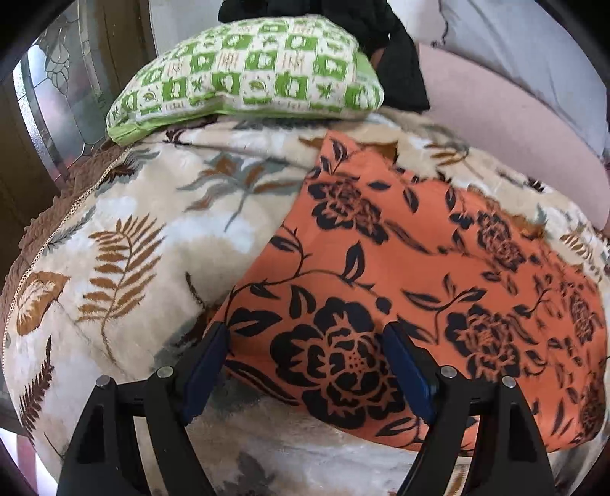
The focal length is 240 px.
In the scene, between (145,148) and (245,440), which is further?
(145,148)

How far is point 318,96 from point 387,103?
0.15 meters

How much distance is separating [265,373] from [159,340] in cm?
9.6

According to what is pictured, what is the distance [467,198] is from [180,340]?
0.31 m

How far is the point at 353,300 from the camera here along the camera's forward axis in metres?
0.14

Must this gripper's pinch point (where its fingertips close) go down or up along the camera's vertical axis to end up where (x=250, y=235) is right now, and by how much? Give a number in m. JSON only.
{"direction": "up", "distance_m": 0.058}

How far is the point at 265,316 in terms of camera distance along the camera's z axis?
0.13 metres

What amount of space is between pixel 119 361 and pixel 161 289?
0.07m

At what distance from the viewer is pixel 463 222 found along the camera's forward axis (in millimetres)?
199

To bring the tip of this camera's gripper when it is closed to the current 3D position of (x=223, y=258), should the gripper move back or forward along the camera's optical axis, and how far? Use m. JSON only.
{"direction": "forward", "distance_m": 0.061}

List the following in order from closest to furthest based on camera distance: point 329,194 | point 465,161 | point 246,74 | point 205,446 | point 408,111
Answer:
point 205,446 < point 329,194 < point 246,74 < point 465,161 < point 408,111

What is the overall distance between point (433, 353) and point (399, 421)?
0.149 feet

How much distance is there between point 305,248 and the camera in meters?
0.16

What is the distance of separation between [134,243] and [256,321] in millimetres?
184

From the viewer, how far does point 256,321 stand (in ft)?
0.42

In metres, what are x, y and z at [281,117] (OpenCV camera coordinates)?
(-0.037, -0.242, 0.337)

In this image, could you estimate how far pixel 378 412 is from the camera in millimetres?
100

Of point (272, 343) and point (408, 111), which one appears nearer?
point (272, 343)

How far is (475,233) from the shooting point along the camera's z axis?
19.2 cm

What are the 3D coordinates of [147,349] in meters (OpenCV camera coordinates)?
(-0.121, 0.067, 0.142)

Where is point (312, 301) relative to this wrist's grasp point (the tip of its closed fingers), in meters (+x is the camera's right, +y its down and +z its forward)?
(0.005, -0.012, 0.006)

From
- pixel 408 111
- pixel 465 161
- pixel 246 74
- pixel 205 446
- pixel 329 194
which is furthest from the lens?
pixel 408 111

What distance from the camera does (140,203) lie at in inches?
9.54

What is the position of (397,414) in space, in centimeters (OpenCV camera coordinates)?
(4.9, 8.0, 9.7)

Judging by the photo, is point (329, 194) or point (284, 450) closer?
point (284, 450)

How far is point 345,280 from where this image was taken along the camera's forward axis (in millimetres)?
147

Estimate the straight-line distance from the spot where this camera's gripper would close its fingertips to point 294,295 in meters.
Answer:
0.02
